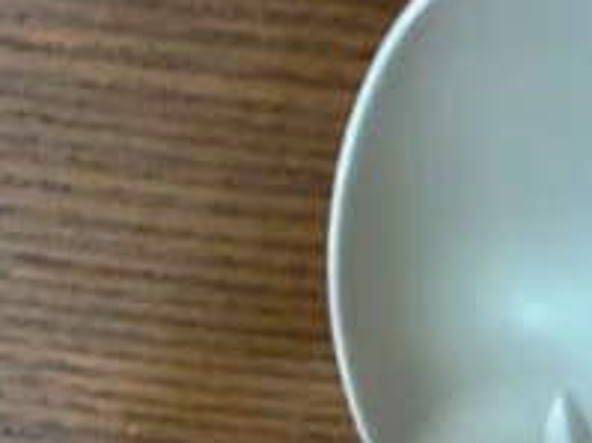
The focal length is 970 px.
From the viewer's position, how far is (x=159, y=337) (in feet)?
0.32

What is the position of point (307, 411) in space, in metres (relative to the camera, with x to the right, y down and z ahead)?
(0.001, 0.019, 0.098)

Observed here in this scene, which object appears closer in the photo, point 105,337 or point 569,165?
point 569,165

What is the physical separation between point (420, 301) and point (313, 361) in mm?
17

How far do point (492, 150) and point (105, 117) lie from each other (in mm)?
36

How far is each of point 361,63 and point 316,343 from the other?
28mm

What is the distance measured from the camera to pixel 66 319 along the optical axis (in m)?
0.10

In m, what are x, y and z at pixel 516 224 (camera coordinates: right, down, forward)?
(0.019, 0.000, 0.079)

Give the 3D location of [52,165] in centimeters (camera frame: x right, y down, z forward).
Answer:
(-2.2, -0.5, 9.3)

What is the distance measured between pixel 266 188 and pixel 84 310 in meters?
0.02

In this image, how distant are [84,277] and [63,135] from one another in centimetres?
1.4

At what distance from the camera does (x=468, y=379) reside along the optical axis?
85 mm

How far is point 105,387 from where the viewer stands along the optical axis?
100mm

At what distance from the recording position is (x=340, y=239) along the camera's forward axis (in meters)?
0.08

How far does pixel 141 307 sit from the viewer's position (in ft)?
0.32

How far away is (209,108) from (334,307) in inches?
0.85

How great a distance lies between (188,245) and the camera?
0.09m

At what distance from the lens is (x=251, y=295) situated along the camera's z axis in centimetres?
9.4

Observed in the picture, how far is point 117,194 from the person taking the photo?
93 millimetres
